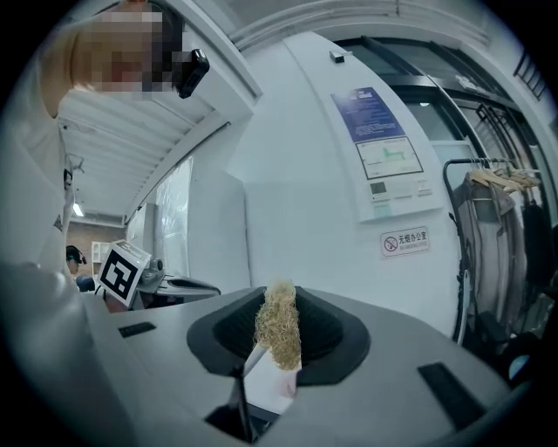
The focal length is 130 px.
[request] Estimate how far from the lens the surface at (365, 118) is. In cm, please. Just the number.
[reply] 52.4
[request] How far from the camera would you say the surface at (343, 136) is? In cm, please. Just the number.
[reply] 57.4
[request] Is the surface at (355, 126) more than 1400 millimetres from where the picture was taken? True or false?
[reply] false
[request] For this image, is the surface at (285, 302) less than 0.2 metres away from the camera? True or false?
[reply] true
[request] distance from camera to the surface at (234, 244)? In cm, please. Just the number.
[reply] 63.8
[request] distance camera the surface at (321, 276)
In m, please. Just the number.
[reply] 0.582
